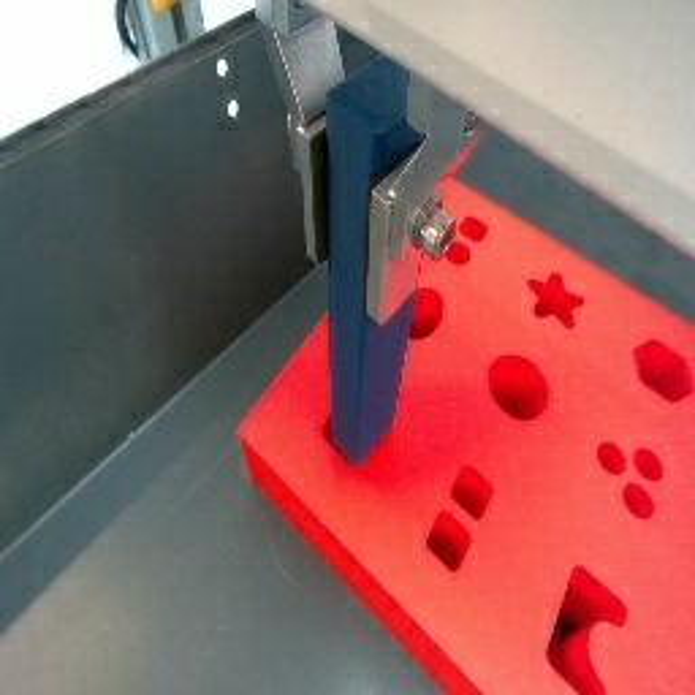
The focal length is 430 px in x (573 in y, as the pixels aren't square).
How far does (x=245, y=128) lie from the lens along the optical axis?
28.0 cm

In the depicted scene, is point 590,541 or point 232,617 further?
point 232,617

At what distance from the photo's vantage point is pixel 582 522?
218 mm

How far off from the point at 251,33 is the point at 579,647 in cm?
31.1

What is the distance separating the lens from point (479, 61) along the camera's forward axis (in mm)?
70

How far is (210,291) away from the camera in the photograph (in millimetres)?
298

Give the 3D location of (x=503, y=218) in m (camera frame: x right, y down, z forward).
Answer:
(0.125, -0.074, 0.321)

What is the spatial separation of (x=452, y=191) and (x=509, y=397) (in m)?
0.132

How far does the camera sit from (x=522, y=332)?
27.2 centimetres

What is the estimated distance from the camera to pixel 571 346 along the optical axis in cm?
26.8

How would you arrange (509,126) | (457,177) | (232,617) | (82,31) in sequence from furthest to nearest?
(457,177) > (82,31) > (232,617) > (509,126)

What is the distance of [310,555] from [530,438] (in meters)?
0.139

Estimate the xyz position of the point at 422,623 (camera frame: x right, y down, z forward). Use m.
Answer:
(0.038, 0.096, 0.196)

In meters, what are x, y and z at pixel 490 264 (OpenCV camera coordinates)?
(0.106, -0.044, 0.299)

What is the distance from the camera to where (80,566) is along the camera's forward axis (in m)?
0.250

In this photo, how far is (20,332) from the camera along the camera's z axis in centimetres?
22.5

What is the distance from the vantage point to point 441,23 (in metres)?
0.073

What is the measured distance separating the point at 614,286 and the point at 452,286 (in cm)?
11.5

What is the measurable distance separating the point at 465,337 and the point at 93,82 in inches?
11.05

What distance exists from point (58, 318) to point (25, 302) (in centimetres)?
1.7

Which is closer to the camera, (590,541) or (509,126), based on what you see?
(509,126)

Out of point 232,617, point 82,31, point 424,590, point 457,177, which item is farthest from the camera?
point 457,177

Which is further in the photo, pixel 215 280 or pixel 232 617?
pixel 215 280
